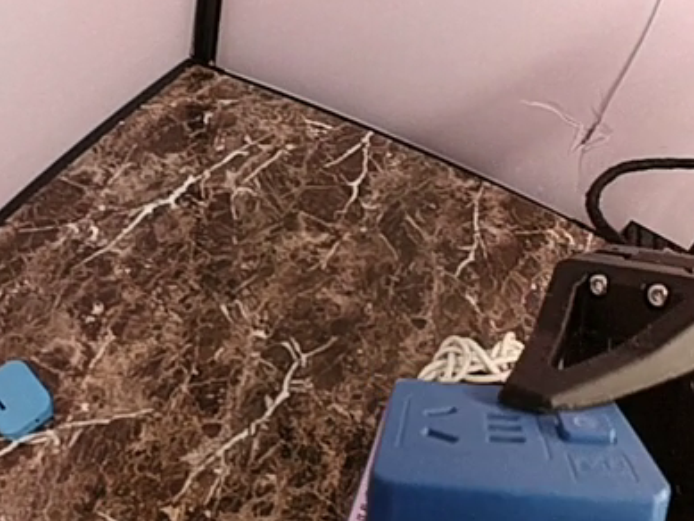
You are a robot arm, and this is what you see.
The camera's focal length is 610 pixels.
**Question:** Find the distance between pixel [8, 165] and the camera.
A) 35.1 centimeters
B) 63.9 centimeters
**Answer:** B

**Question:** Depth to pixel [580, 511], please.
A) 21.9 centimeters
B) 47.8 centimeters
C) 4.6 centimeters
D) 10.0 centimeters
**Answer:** D

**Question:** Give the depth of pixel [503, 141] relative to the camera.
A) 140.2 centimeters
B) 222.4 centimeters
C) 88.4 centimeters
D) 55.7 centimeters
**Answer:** C

